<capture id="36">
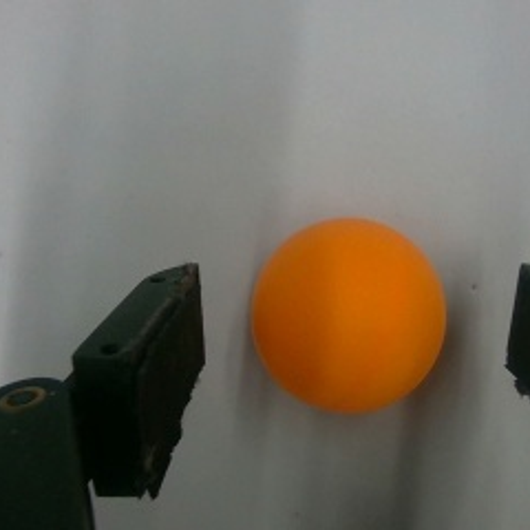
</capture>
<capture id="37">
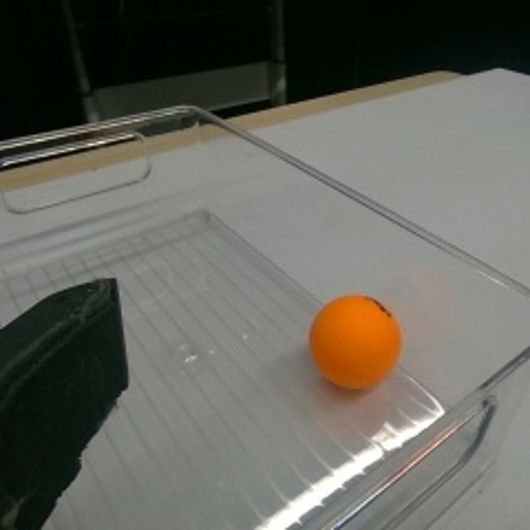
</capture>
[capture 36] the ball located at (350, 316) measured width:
4 cm
